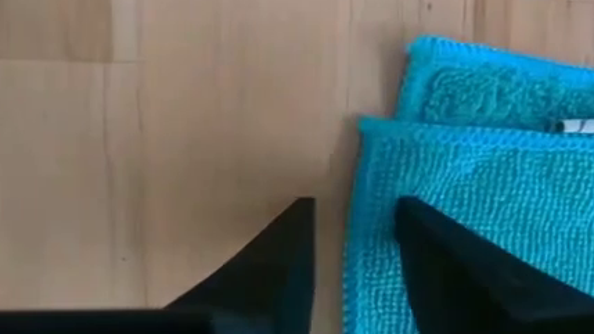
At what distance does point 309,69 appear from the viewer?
9.7 cm

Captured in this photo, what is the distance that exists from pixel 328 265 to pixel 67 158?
6.2 centimetres

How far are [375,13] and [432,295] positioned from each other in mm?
59

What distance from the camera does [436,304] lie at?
81mm

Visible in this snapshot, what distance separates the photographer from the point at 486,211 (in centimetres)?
10.7

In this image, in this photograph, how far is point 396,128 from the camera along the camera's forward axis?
0.329 feet

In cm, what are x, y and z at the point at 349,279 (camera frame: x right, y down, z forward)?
(1.3, 2.6, 10.7)

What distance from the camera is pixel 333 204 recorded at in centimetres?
10.4

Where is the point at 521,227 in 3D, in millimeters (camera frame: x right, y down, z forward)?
(55, 15, 109)

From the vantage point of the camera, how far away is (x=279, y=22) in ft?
0.310

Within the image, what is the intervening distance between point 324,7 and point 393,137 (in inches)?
1.28

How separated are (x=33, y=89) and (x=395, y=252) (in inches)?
3.39

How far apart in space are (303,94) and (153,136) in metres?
0.034

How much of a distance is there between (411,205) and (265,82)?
42 millimetres

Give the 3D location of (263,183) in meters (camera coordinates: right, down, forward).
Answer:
(-0.007, 0.004, 0.101)

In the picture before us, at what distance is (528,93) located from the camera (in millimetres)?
102

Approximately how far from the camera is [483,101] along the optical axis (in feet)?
0.334

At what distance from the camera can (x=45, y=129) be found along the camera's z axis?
9.4cm
